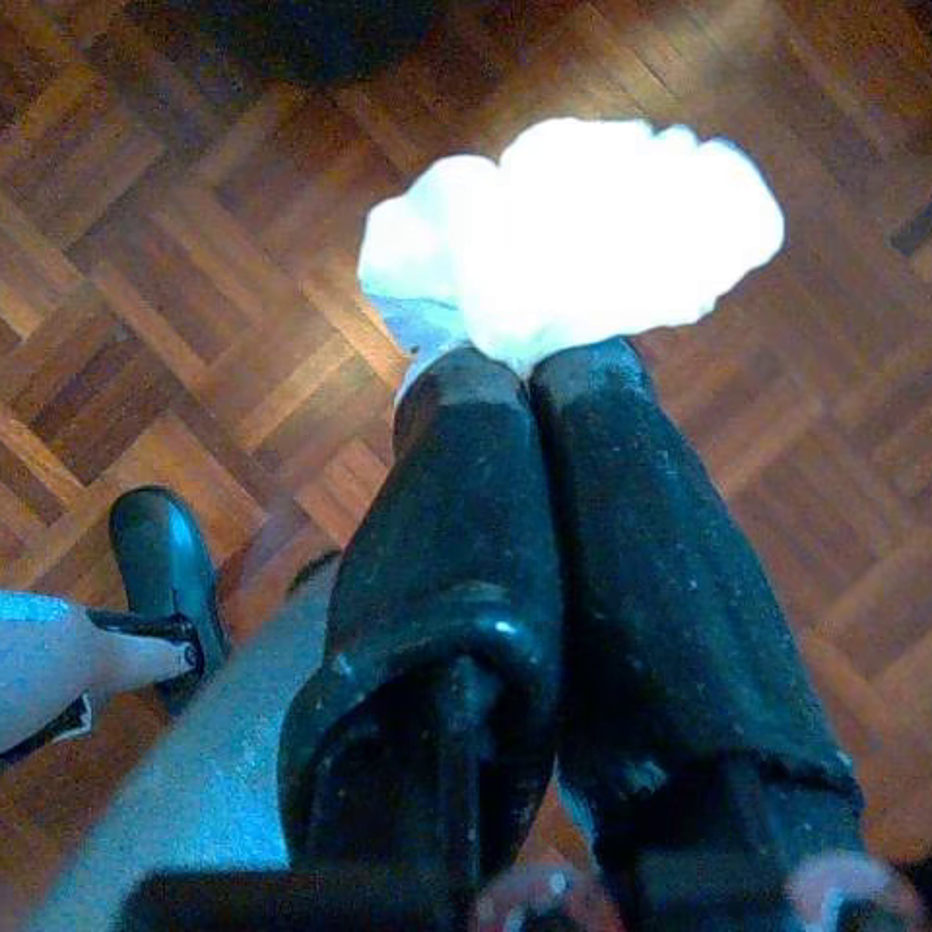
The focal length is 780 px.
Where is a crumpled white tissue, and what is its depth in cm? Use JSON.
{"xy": [569, 237], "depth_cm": 8.1}
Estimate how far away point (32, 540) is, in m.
0.69
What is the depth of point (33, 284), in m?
0.67
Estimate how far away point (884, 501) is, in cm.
66.7
